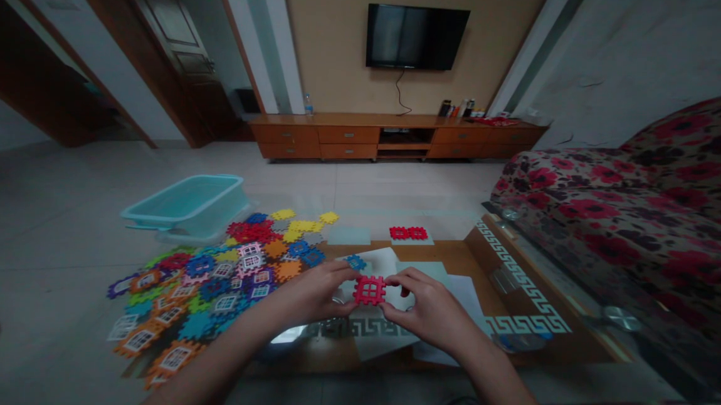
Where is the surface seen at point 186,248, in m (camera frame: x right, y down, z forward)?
(-0.467, 0.163, 0.540)

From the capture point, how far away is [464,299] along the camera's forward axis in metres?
0.698

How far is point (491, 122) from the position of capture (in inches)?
66.14

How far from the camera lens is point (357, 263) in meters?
0.500

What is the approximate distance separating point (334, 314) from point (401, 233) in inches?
13.57

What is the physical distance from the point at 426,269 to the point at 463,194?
4.020ft

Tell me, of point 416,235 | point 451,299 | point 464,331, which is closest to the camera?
point 464,331

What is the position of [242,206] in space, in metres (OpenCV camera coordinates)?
(-0.392, 0.015, 0.657)

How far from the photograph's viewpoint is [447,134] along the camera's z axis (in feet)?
5.396

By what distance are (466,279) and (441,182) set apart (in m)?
1.129

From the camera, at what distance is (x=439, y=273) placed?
1.645ft

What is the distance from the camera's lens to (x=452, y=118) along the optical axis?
1965mm

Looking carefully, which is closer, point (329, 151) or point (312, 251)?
point (312, 251)

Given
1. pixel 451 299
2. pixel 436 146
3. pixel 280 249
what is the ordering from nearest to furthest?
pixel 451 299
pixel 280 249
pixel 436 146

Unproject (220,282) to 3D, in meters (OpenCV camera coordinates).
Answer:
(-0.309, 0.234, 0.449)

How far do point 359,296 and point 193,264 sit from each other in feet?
1.390

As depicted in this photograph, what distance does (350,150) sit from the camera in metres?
1.754

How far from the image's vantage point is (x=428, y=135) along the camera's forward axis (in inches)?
78.34

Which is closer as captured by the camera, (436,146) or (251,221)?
(251,221)

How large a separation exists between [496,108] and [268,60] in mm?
2094

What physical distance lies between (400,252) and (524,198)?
2.483ft

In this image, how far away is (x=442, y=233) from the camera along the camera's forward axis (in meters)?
1.057
